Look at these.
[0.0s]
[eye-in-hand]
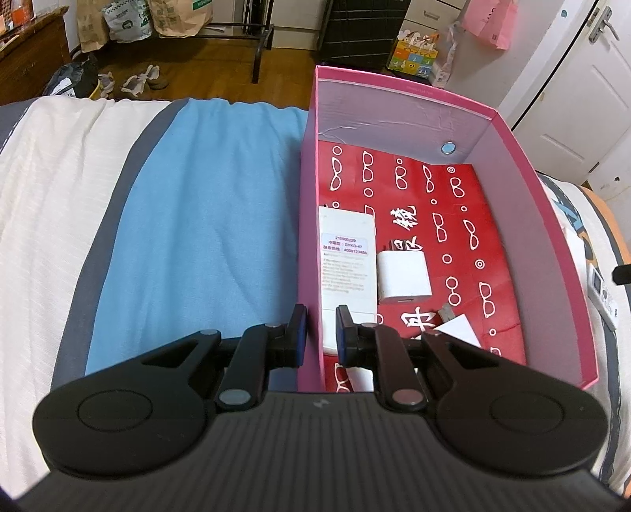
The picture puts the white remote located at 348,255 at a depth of twenty-two centimetres.
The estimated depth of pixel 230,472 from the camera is four centimetres.
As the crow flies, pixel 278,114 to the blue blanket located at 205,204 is sixteen centimetres.
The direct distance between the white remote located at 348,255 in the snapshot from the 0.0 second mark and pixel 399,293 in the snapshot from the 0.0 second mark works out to five centimetres.
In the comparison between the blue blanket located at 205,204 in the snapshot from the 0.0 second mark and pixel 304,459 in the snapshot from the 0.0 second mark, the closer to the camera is pixel 304,459 in the snapshot from the 0.0 second mark.
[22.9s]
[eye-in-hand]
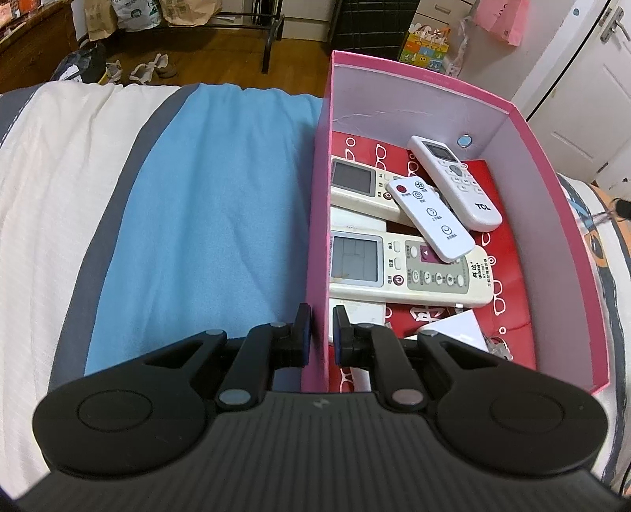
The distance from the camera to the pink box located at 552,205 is twenty centimetres.
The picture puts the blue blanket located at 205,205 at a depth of twenty-four centimetres.
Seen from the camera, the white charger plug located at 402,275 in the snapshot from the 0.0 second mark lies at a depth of twenty-one centimetres.
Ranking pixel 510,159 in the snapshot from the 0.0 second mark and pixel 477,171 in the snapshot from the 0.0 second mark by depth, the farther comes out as pixel 477,171 in the snapshot from the 0.0 second mark.
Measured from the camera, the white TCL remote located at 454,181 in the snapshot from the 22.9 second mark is twenty-five centimetres away.
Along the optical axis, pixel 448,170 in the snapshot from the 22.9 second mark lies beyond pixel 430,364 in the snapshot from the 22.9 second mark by eighteen centimetres.
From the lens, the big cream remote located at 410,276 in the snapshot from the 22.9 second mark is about twenty centimetres away.
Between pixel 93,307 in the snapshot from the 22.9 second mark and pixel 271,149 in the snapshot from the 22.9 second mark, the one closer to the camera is pixel 93,307 in the snapshot from the 22.9 second mark.
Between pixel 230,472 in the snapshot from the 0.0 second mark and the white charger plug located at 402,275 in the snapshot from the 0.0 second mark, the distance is nineteen centimetres.
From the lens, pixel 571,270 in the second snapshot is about eighteen centimetres away.
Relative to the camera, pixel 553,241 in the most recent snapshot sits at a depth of twenty centimetres.
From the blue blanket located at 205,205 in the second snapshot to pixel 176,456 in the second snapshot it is twenty-three centimetres.
